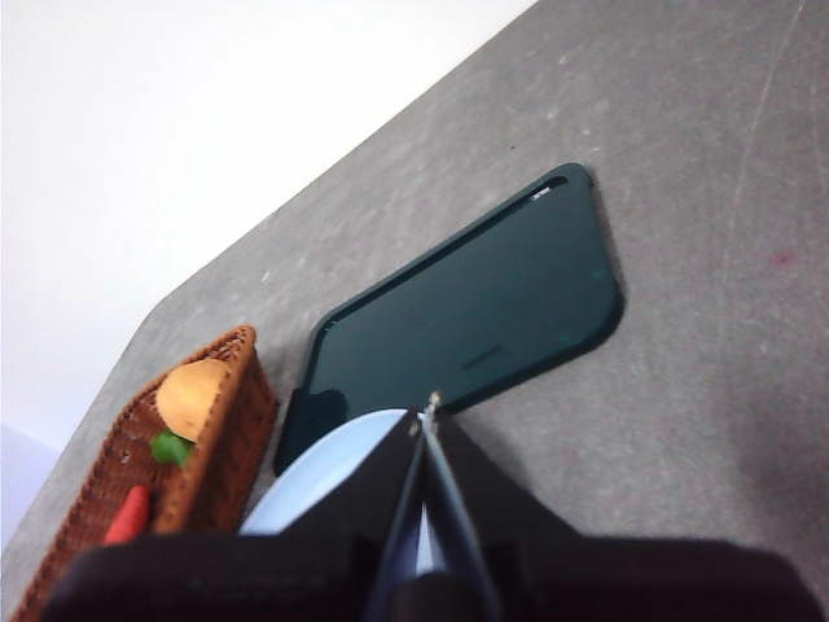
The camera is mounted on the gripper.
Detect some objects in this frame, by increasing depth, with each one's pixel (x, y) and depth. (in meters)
1. white plate: [336, 455]; 0.345 m
2. dark green tray: [529, 288]; 0.347 m
3. brown wicker basket: [210, 493]; 0.384 m
4. red chili pepper: [131, 520]; 0.451 m
5. green vegetable: [166, 447]; 0.485 m

